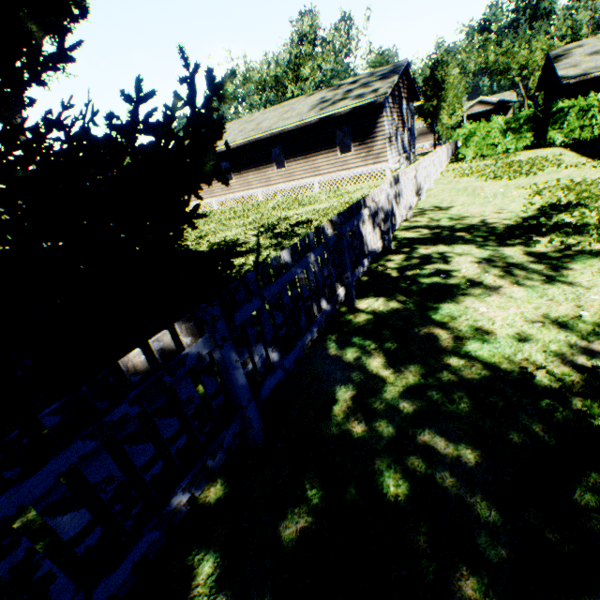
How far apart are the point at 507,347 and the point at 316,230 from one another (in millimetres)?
2499

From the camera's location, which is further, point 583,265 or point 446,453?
point 583,265

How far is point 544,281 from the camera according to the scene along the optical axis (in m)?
4.20

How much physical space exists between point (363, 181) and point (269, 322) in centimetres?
2058

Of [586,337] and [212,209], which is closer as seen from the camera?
[586,337]

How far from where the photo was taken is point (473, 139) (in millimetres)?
17266

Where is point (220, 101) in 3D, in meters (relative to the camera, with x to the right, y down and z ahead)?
(-0.74, -1.84, 2.79)

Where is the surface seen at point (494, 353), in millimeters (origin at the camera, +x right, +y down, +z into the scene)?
(2045, 567, 3154)

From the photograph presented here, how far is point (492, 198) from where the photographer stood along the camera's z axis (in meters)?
8.94

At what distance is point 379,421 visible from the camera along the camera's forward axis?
2711 millimetres

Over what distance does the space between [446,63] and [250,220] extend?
24583 mm

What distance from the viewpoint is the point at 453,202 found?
960 centimetres

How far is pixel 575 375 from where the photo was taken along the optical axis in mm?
2693

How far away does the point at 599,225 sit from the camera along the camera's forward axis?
5344 millimetres

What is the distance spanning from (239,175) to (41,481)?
25.0m

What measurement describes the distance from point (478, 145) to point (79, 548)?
71.4 ft

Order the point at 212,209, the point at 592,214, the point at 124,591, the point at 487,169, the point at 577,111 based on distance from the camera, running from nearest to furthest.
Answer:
the point at 124,591, the point at 592,214, the point at 487,169, the point at 577,111, the point at 212,209

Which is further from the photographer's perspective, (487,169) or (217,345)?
(487,169)

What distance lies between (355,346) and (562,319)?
234 centimetres

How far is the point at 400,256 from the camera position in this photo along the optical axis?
20.7 ft

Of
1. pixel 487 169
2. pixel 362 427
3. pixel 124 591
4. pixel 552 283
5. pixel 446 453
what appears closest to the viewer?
pixel 124 591

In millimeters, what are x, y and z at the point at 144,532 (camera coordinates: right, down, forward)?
(-945, 1413, 1827)

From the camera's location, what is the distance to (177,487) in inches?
80.7
